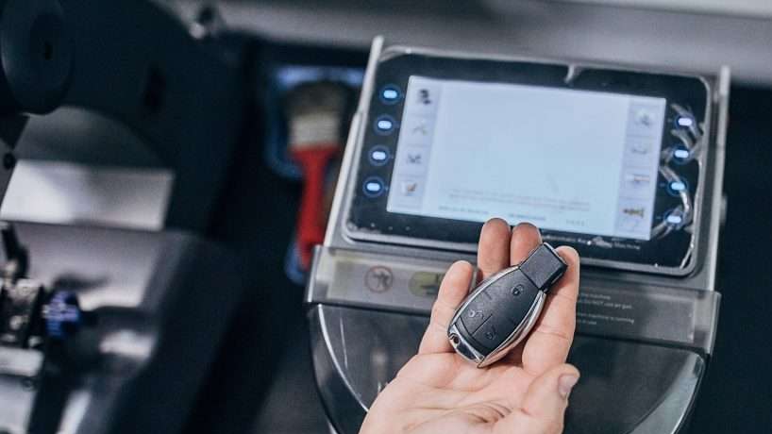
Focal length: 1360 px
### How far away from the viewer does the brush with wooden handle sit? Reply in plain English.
The z-distance from the camera to the brush with wooden handle is 102.6 cm.

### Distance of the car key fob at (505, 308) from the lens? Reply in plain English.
In camera coordinates, the car key fob at (505, 308) has a depth of 77.4 cm.

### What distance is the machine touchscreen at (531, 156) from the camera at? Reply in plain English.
Along the camera's viewing axis, the machine touchscreen at (531, 156) is 87.2 cm out.

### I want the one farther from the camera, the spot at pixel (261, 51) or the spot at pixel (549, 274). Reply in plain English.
Of the pair the spot at pixel (261, 51) and the spot at pixel (549, 274), the one farther out is the spot at pixel (261, 51).

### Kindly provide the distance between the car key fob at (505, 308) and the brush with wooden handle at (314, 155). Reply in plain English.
A string stretched from the car key fob at (505, 308) to the brush with wooden handle at (314, 155) would measure 30.8 cm.

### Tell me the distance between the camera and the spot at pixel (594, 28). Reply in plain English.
In camera coordinates, the spot at pixel (594, 28) has a depth of 110.1 cm.

